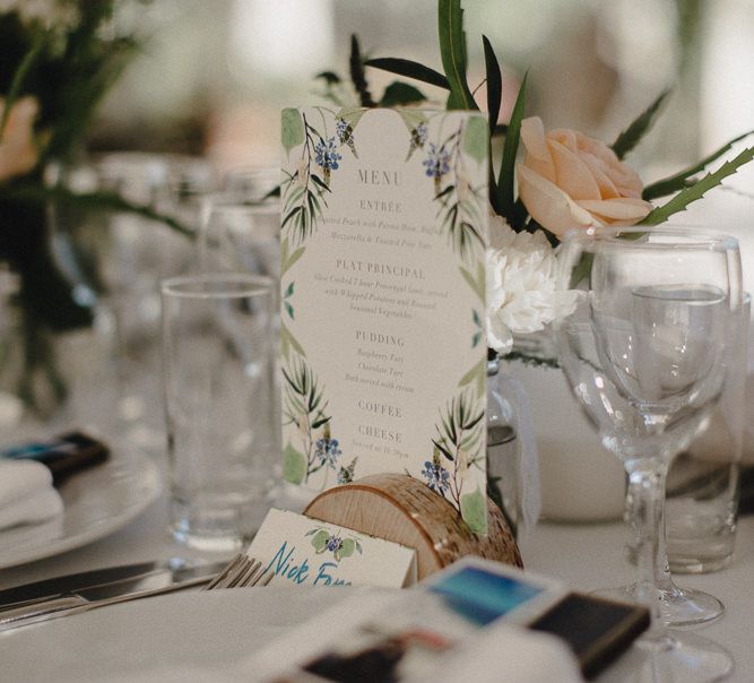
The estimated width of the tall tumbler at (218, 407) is 59 mm.
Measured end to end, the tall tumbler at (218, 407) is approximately 151 mm.
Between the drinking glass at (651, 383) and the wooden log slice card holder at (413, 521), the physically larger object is the drinking glass.
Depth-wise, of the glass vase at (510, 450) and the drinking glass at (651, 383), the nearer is the drinking glass.
